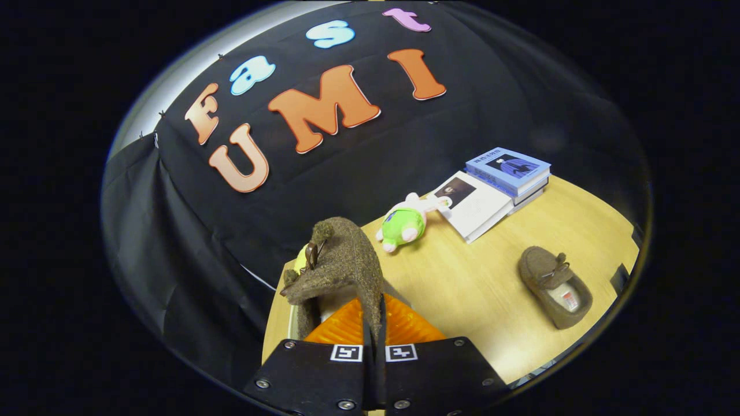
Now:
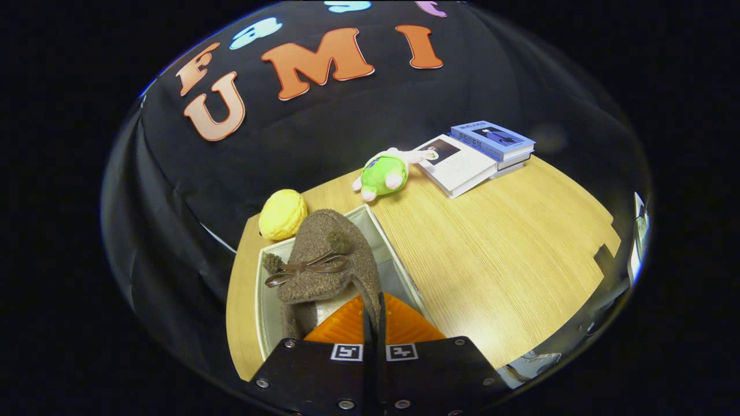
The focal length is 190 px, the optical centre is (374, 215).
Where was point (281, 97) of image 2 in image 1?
[298, 150]
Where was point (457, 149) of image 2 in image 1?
[472, 188]
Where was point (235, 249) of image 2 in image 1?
[274, 288]
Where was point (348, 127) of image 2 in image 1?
[367, 175]
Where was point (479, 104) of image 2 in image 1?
[490, 124]
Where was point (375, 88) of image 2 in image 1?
[385, 130]
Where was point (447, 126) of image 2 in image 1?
[462, 160]
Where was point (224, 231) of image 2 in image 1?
[263, 271]
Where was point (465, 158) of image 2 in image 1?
[481, 198]
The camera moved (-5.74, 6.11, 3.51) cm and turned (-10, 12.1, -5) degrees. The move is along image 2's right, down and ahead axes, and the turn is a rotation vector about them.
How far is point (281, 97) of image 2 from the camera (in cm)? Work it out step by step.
Same point in image 1: (298, 150)
Lens distortion: too large to triangulate
Depth ≈ 48.8 cm
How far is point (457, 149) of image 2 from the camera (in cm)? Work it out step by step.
Same point in image 1: (472, 188)
Lens distortion: too large to triangulate
Depth ≈ 50.2 cm
